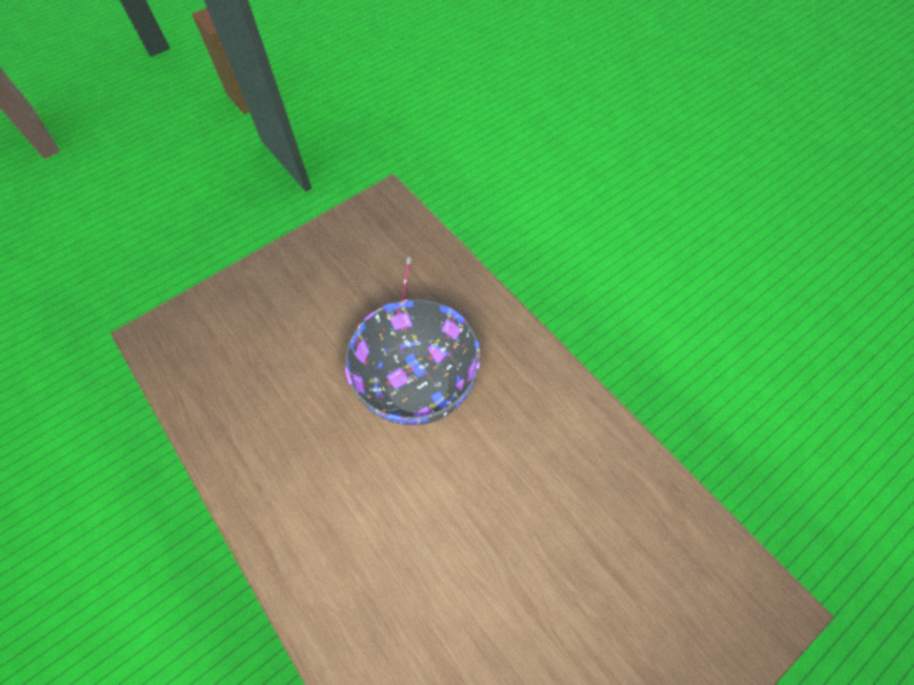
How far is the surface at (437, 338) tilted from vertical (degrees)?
34
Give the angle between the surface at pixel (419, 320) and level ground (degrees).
69
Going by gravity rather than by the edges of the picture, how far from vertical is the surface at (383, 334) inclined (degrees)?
24
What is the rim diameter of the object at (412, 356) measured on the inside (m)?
0.20
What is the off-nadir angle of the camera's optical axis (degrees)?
28
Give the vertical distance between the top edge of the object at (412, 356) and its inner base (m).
0.10
